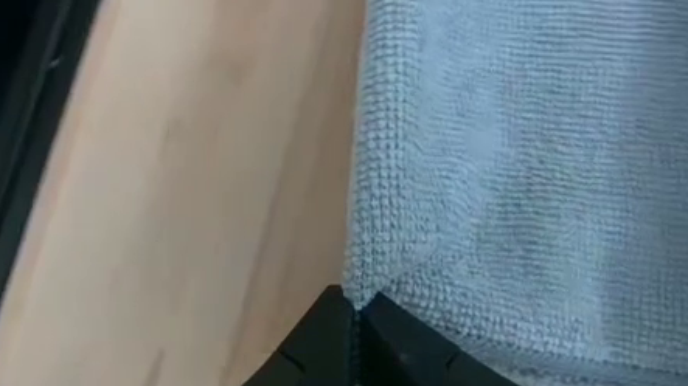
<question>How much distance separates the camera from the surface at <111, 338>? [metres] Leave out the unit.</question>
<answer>0.131</answer>
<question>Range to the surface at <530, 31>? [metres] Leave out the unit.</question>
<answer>0.123</answer>
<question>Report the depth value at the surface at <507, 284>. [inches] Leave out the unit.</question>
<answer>4.2</answer>
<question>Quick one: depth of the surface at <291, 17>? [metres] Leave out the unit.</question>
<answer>0.148</answer>
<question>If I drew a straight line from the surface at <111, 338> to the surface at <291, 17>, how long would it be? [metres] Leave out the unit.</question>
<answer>0.103</answer>
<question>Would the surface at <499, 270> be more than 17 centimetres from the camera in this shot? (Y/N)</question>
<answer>N</answer>
